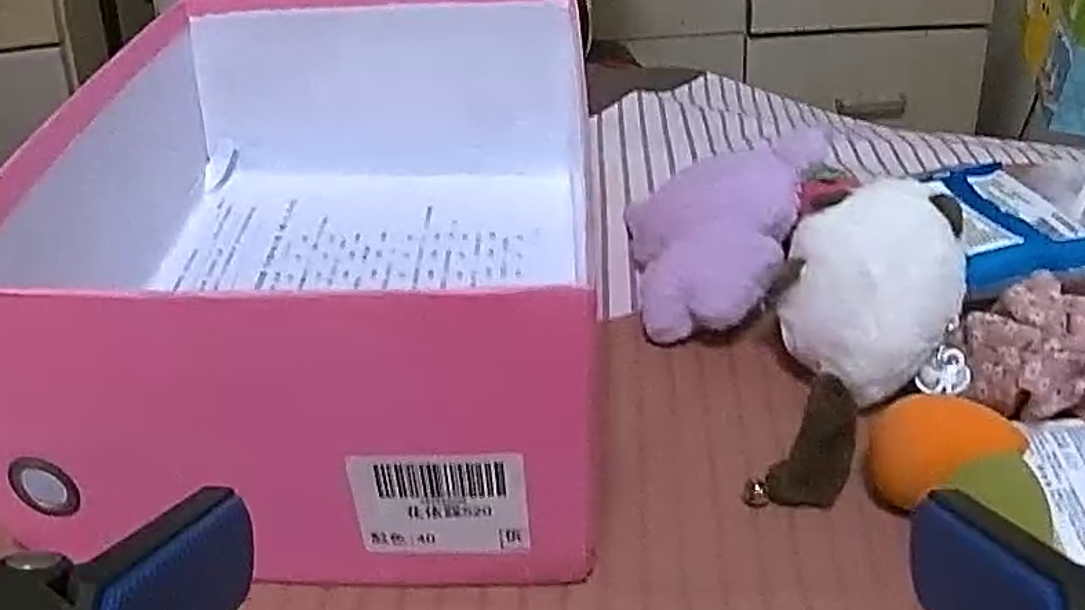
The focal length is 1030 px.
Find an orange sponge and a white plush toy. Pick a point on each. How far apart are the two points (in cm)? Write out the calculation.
Orange sponge: pixel (923, 437), depth ≈ 32.3 cm
White plush toy: pixel (870, 299), depth ≈ 36.6 cm
Offset in the image plane ≈ 4.5 cm
Depth offset = 36.6 - 32.3 = 4.3 cm
Total distance = √(offset in the image plane² + depth offset²) = √(4.5² + 4.3²) = 6.2 cm
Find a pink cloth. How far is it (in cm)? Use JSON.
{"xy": [1045, 355], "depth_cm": 35.0}
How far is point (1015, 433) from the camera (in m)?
0.325
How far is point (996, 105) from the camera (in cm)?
136.5
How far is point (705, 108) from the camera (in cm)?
67.9
